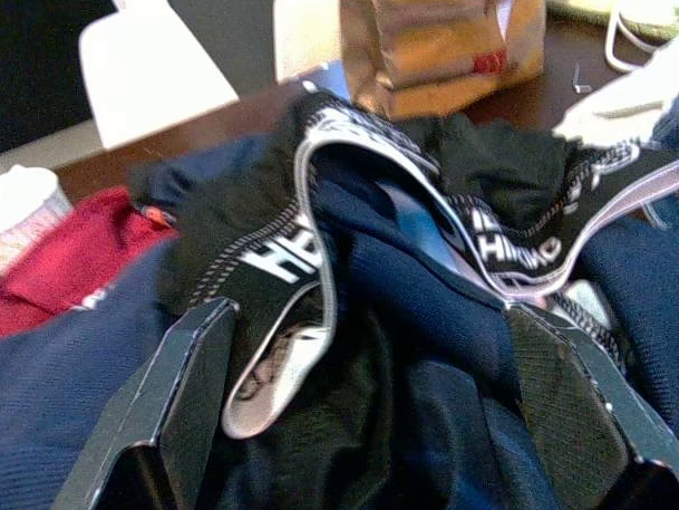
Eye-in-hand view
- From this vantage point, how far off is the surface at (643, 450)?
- 0.065 m.
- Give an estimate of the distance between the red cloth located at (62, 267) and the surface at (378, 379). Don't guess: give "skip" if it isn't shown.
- 0.247 m.
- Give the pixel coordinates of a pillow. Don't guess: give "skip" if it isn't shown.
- skip
